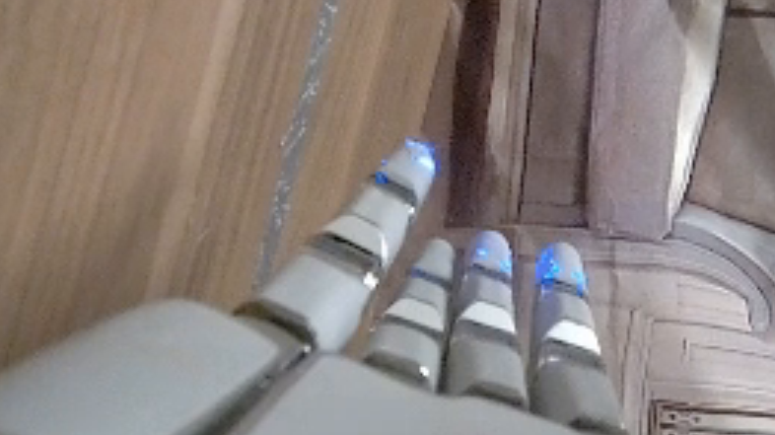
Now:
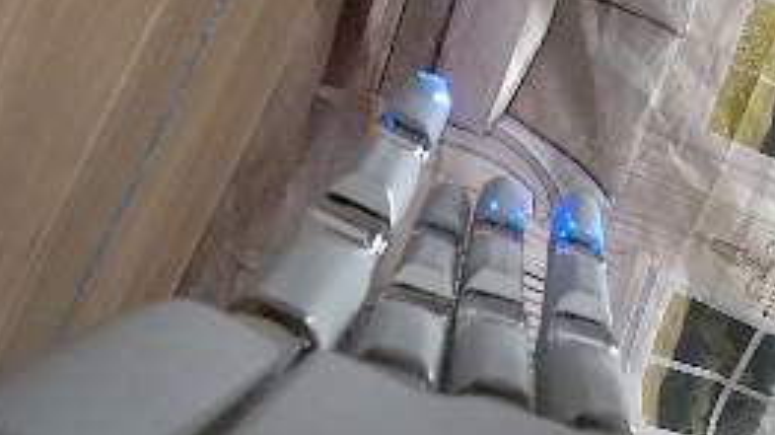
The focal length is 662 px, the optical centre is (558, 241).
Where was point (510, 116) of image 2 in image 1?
[691, 204]
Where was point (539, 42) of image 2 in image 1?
[708, 96]
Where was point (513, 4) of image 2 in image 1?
[664, 57]
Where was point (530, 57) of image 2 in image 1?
[701, 119]
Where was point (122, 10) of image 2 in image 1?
[82, 273]
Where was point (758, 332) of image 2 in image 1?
out of view
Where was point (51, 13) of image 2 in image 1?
out of view
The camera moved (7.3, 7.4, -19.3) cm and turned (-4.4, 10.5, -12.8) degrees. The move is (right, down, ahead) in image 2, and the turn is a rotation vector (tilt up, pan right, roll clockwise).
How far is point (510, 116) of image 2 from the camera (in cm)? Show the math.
Match in image 1: (691, 204)
Lens distortion: small, but non-square pixels can throw off triangulation
Depth ≈ 75.0 cm
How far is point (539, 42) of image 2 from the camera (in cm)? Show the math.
Match in image 1: (708, 96)
Lens distortion: small, but non-square pixels can throw off triangulation
Depth ≈ 76.2 cm
